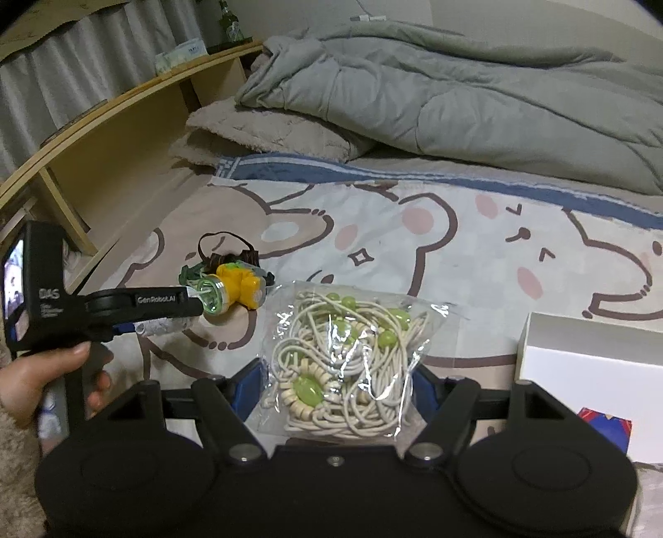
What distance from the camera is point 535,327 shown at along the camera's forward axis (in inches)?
9.41

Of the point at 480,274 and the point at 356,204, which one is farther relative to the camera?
the point at 356,204

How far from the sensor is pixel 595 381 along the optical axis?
208 mm

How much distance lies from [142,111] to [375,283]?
97.2cm

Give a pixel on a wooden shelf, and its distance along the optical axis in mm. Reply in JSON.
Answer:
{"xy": [103, 137], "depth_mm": 648}

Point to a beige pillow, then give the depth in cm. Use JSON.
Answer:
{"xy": [265, 133], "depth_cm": 58.1}

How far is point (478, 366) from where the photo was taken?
10.34 inches

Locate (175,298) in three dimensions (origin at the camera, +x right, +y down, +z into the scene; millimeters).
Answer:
(-120, 8, 204)

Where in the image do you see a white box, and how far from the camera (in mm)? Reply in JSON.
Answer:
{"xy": [588, 356], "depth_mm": 227}

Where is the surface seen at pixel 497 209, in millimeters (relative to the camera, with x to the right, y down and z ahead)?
(218, -108, 375)

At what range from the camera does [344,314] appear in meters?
0.140

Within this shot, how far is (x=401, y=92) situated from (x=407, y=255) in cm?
39.2

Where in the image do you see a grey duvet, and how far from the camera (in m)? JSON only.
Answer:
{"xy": [455, 95], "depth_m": 0.518}

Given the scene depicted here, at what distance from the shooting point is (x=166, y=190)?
2.243ft

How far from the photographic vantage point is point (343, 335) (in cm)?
13.4

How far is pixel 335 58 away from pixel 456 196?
470 mm

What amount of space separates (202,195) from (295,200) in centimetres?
21.8

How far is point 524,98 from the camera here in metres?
0.453

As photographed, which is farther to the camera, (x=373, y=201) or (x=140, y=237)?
(x=140, y=237)

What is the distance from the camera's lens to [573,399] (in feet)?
0.680

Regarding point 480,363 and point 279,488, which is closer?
point 279,488
